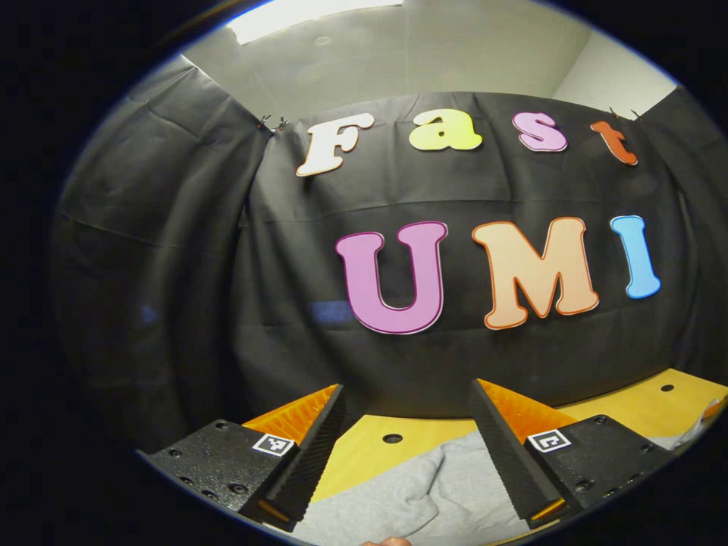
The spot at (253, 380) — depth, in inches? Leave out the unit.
29.3

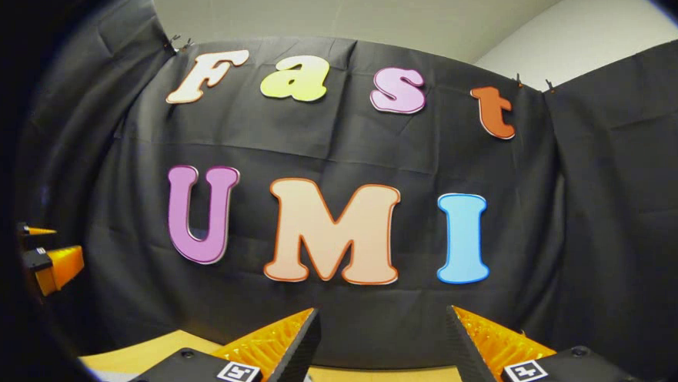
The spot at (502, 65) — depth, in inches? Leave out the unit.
80.7

